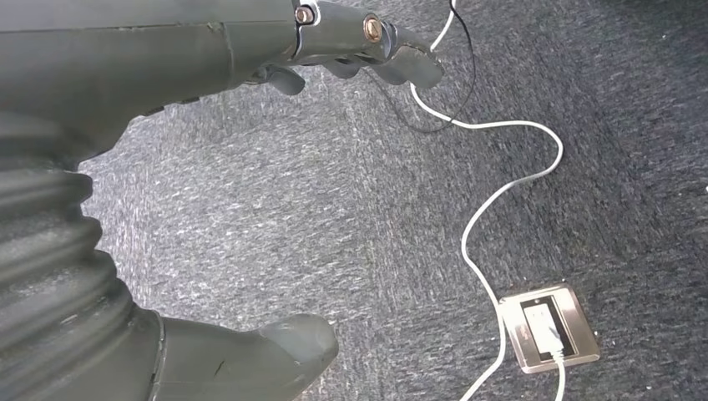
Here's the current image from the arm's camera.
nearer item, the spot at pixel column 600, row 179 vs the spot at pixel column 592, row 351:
the spot at pixel column 592, row 351
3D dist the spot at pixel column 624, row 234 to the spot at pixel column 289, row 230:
57.0 cm
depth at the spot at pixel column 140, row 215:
83.6 cm
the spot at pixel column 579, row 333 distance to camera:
51.7 cm
